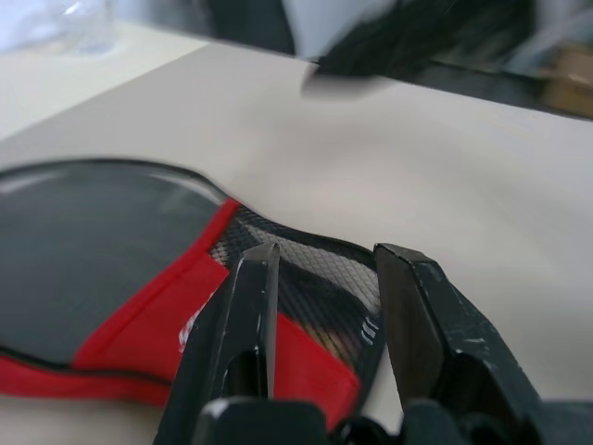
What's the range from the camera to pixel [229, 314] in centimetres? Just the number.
6.5
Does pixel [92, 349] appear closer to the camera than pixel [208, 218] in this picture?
yes
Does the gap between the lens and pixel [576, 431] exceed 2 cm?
yes
